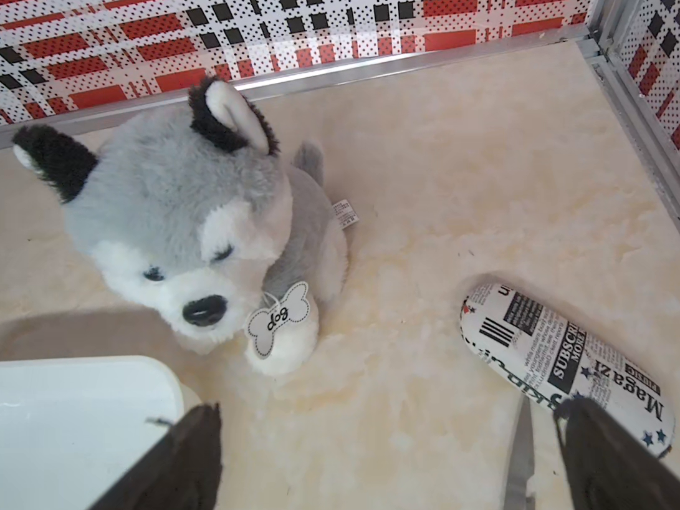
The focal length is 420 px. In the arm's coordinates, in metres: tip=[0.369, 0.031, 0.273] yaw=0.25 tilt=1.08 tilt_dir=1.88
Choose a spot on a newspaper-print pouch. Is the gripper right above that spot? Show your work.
Newspaper-print pouch: at (561, 356)
Where the gripper would land: (423, 489)
Offset right in the image ≈ 0.106 m
Offset up in the image ≈ 0.076 m
Image right, in the arm's axes = (cos(yaw), sin(yaw)) = (cos(0.25), sin(0.25)) = (0.969, 0.247)
Image up, in the arm's axes = (-sin(yaw), cos(yaw)) = (-0.247, 0.969)
Move = offset right × image right + offset up × image up = 0.106 × (0.969, 0.247) + 0.076 × (-0.247, 0.969) = (0.084, 0.100) m
New position = tip + move = (0.369, 0.031) + (0.084, 0.100) = (0.453, 0.131) m
Distance to move = √(0.084² + 0.100²) = 0.131 m
Lined up (within 0.02 m)? 0.131 ≥ 0.02, so no
